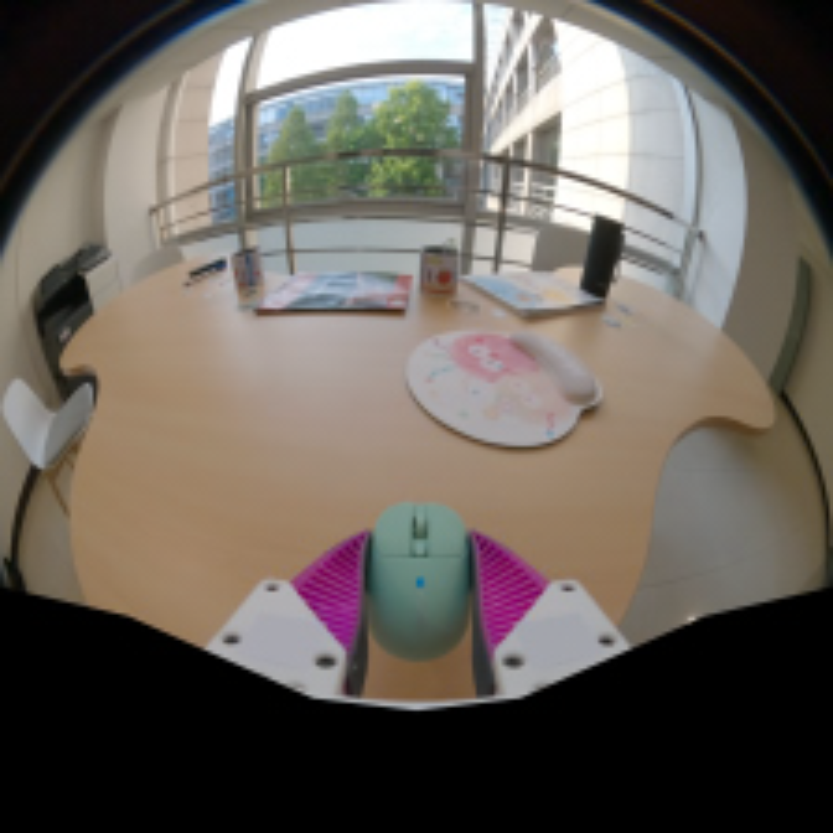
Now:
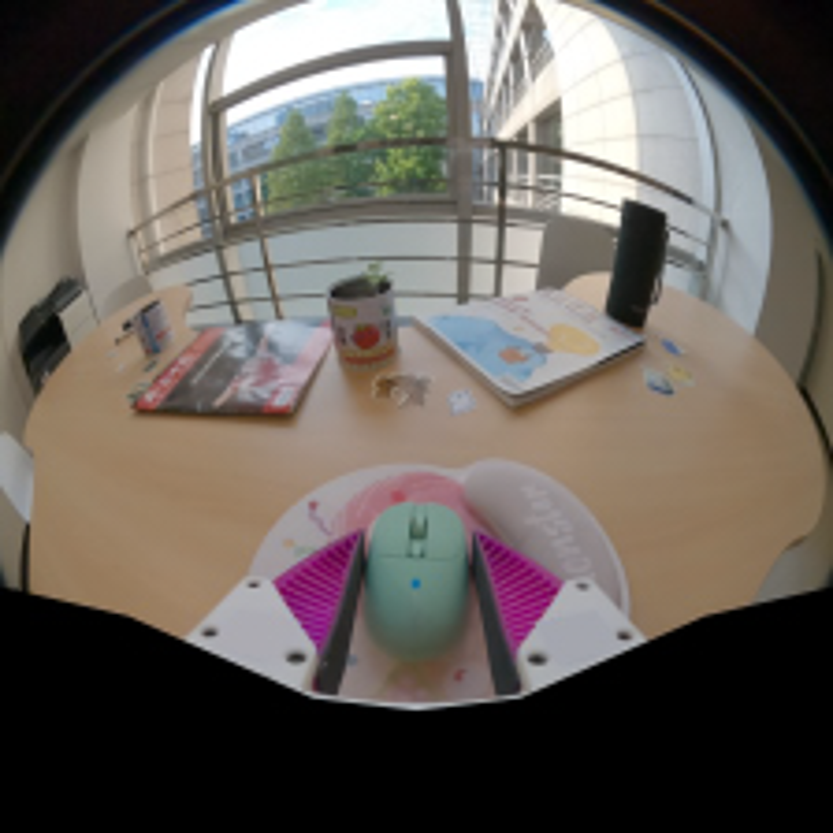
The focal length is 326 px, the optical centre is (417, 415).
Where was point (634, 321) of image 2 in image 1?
[599, 292]
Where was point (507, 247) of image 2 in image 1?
[505, 248]
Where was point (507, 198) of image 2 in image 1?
[507, 207]
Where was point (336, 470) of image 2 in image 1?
[439, 333]
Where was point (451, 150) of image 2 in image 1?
[463, 161]
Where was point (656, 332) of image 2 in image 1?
[615, 300]
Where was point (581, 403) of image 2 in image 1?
[562, 322]
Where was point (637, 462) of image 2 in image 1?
[596, 347]
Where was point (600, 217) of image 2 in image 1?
[584, 226]
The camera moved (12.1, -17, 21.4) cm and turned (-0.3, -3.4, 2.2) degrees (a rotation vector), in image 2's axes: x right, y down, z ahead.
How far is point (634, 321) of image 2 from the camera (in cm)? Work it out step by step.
Same point in image 1: (599, 292)
Lens distortion: too large to triangulate
Estimated depth ~ 42.7 cm
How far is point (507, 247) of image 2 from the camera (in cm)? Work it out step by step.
Same point in image 1: (505, 248)
Lens distortion: too large to triangulate
Estimated depth ~ 144.3 cm
